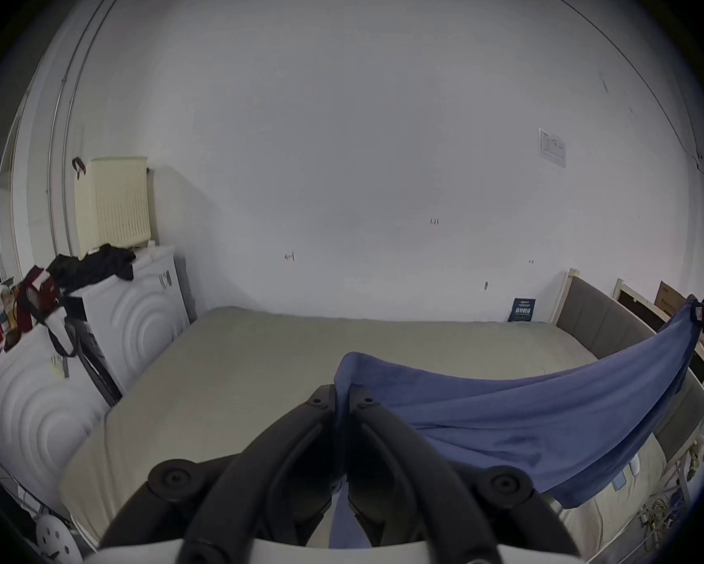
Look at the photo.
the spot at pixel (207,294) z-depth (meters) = 1.11
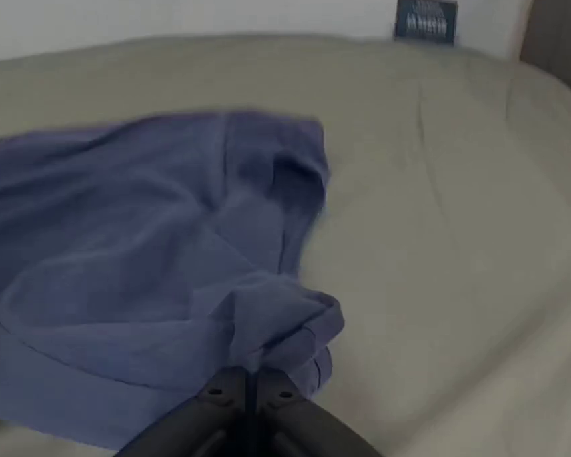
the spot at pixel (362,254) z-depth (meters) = 0.30
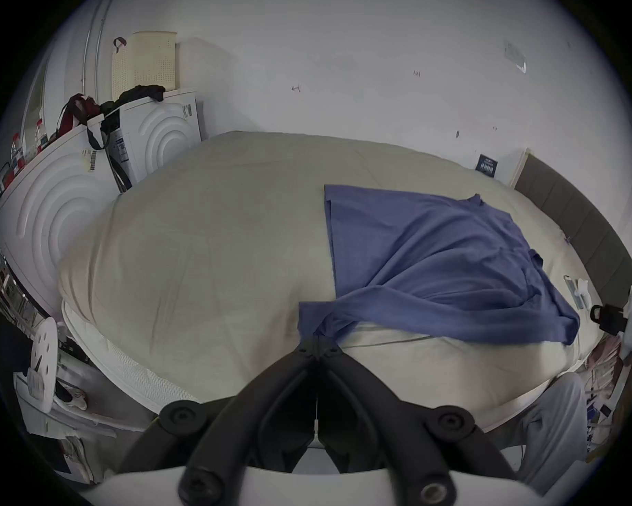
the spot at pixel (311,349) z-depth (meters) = 0.09
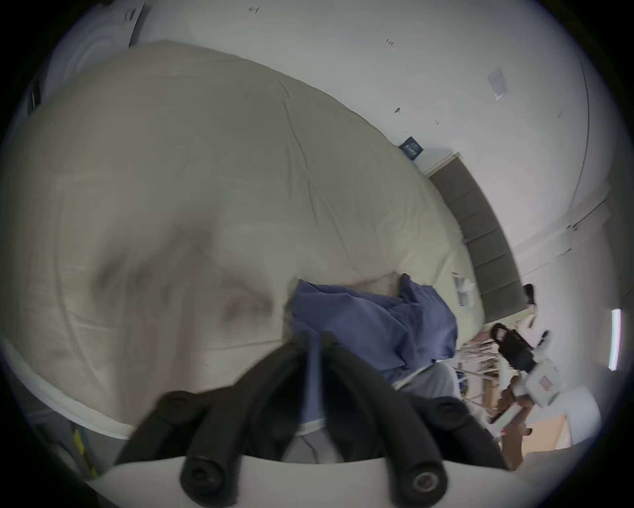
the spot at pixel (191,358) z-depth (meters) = 0.11
